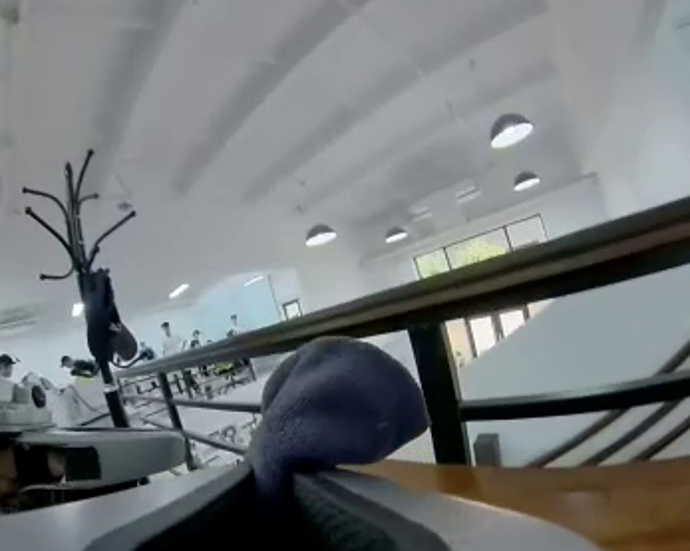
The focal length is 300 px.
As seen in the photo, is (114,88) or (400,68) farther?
(400,68)

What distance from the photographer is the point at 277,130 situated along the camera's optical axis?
15.424ft

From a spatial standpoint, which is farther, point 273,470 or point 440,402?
point 440,402

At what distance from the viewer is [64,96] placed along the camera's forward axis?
219.7 cm

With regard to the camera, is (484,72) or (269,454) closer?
(269,454)

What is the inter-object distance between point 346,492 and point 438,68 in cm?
549.6

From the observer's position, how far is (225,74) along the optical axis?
3.327 meters

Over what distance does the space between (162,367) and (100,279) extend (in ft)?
2.338

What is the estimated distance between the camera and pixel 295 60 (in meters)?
3.560

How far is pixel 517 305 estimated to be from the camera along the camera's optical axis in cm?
44.5

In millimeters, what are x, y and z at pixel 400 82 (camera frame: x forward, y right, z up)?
(4478, 965, 2979)

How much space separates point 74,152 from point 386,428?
4809 mm

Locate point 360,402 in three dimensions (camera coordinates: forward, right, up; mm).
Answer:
(106, 7, -46)

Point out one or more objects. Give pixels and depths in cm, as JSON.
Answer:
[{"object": "dark blue cloth", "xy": [323, 400], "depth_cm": 10.3}]

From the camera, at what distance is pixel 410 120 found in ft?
17.216

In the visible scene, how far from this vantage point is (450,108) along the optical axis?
5.108m

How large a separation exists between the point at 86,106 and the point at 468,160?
6253 millimetres

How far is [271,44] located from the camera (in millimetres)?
3223
